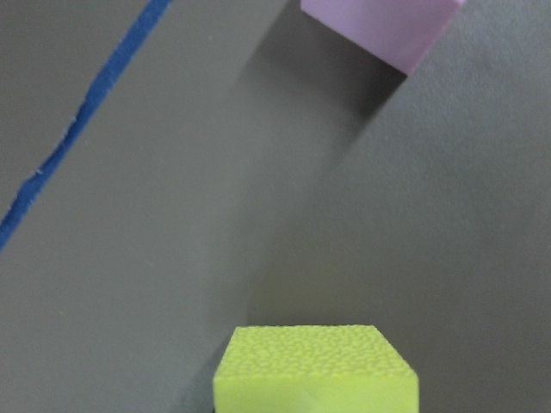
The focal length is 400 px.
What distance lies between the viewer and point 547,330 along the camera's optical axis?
18.1cm

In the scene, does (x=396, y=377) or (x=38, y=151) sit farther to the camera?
(x=38, y=151)

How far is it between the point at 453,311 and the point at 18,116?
0.231 meters

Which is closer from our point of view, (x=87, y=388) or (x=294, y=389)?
(x=294, y=389)

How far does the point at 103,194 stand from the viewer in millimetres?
194

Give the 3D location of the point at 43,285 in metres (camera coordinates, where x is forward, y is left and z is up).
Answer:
(0.191, 0.112, -0.039)

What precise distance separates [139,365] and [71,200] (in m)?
0.086

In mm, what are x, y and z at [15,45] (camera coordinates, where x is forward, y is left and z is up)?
(201, 132, 81)

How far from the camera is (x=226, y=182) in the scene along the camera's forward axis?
19.2cm

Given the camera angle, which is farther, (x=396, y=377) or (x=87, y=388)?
(x=87, y=388)

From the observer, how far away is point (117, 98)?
0.197 m

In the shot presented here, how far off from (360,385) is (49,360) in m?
0.153

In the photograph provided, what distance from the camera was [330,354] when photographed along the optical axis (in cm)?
13.7

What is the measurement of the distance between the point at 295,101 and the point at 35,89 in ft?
0.428

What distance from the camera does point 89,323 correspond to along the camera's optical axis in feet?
0.621

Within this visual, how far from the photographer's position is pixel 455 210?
7.37 inches

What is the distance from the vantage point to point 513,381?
0.592 ft

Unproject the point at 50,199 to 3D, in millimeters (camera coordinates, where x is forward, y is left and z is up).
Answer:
(194, 110, 3)

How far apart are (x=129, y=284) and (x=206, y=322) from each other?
41mm

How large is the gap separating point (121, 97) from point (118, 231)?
0.066 m

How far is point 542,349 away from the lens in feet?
0.594
